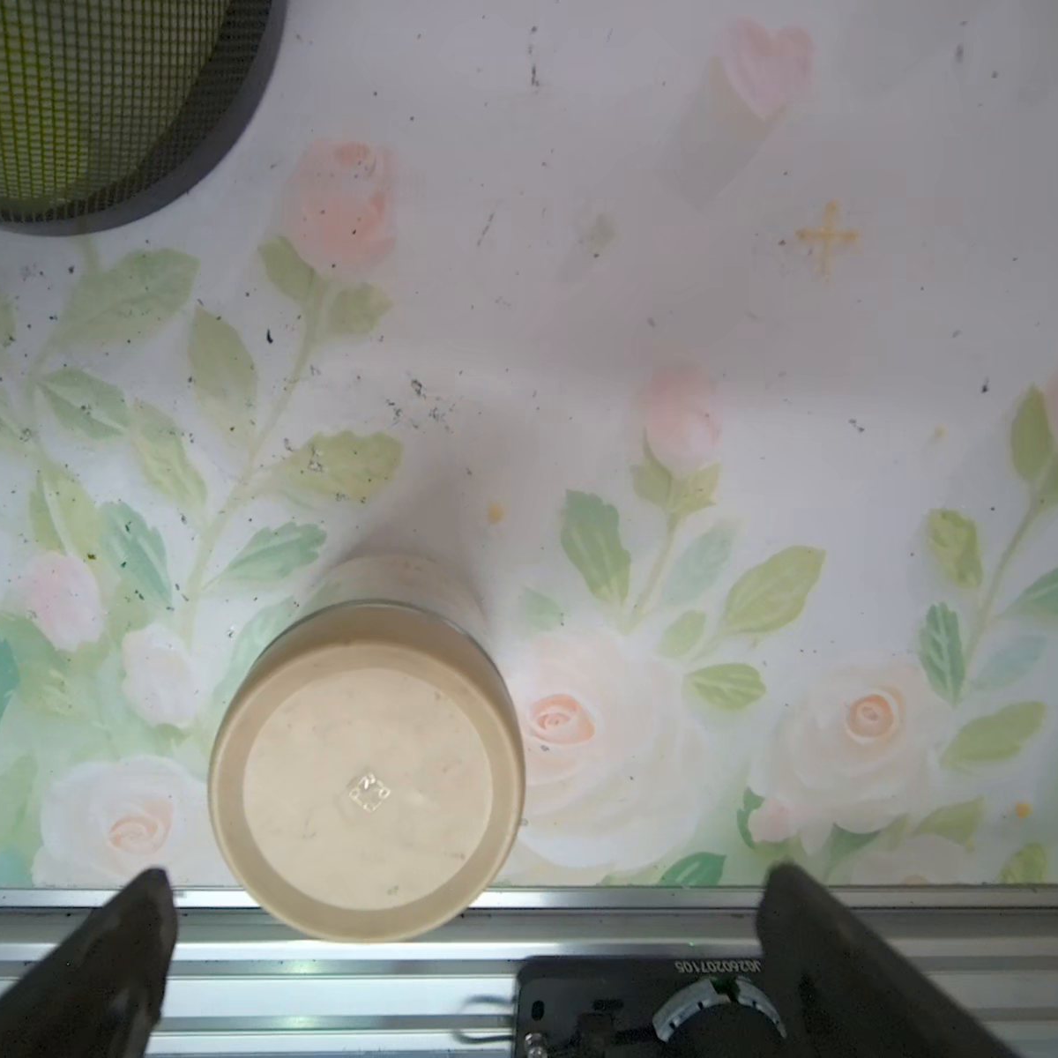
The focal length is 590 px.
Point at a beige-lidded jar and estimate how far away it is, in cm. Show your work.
Pixel: (368, 751)
Edges: (260, 903), (480, 645)
Apparent size = sqrt((480 - 260)^2 + (903 - 645)^2) = 339 px
Real size ≈ 8.6 cm
Distance from the camera = focal length * real size / apparent size = 590 * 8.6 / 339 = 15.0 cm
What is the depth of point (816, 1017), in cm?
8.1
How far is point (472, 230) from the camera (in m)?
0.246
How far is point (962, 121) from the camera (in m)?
0.254
